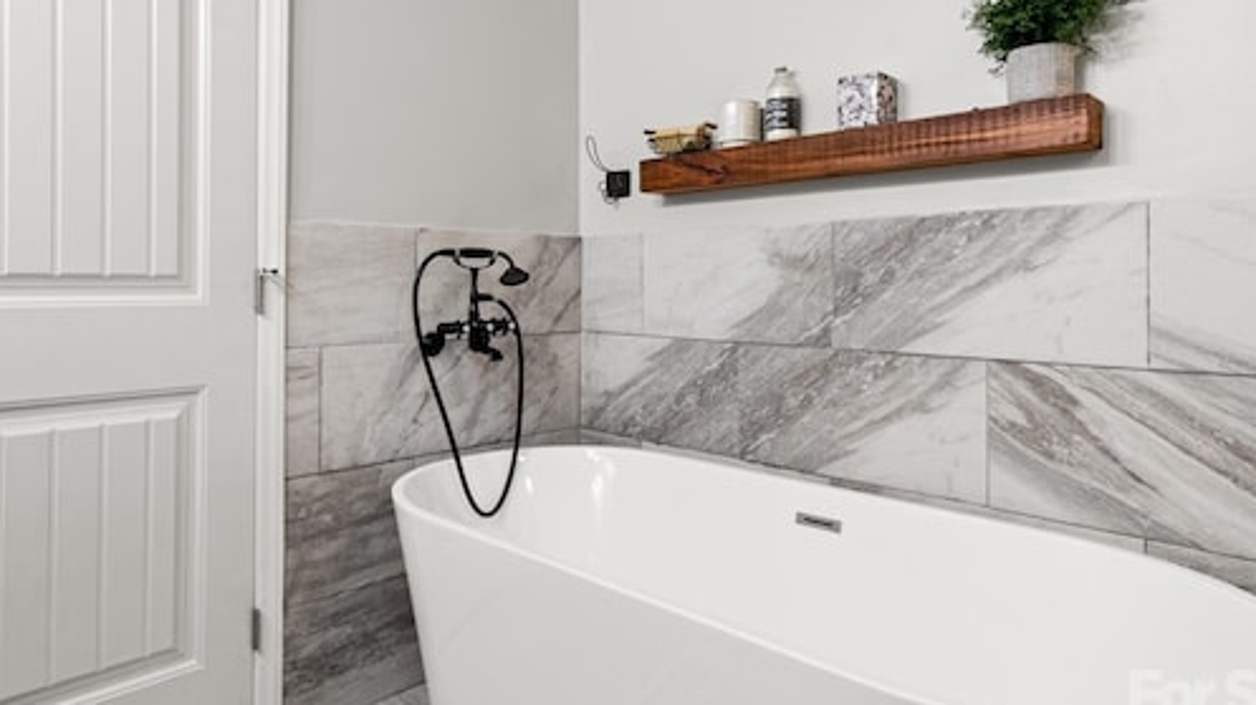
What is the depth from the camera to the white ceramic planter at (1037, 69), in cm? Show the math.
Edges: (1002, 73), (1080, 73)
True size across the line of sight ≈ 15.7 cm
Apparent size = 1080 - 1002 = 78 px
Focal length ≈ 790 px
Distance from the camera = focal length * true size / apparent size = 790 * 15.7 / 78 = 159.0 cm
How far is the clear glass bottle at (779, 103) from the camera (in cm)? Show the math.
Edges: (781, 66), (783, 139)
True size across the line of sight ≈ 19.4 cm
Apparent size = sqrt((783 - 781)^2 + (139 - 66)^2) = 73 px
Distance from the camera = focal length * true size / apparent size = 790 * 19.4 / 73 = 209.9 cm
